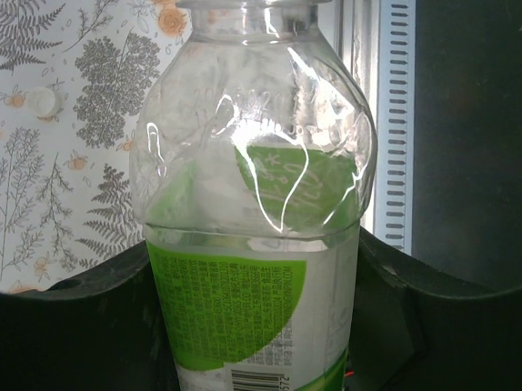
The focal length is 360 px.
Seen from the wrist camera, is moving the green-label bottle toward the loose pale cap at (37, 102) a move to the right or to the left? left
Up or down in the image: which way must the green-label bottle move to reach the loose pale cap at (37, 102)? up
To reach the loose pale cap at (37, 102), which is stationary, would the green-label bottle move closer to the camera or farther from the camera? farther
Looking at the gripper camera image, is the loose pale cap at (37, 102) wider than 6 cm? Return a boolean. false
